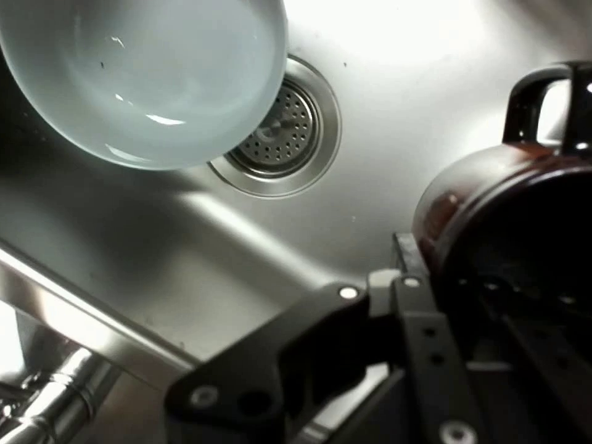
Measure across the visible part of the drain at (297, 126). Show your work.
Actual span ≈ 11.3 cm
Opposite edges: (248, 192), (329, 85)
Apparent span = √((329 - 248)² + (192 - 85)²) = 134 px
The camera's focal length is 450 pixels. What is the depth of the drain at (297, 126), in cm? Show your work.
Depth = focal length × actual span / apparent span = 450 × 11.3 / 134 = 37.9 cm
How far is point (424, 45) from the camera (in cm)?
35.7
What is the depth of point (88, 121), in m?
0.34
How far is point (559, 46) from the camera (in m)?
0.35
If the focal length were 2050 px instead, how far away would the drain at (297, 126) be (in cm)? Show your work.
Depth = focal length × actual span / apparent span = 2050 × 11.3 / 134 = 172.9 cm
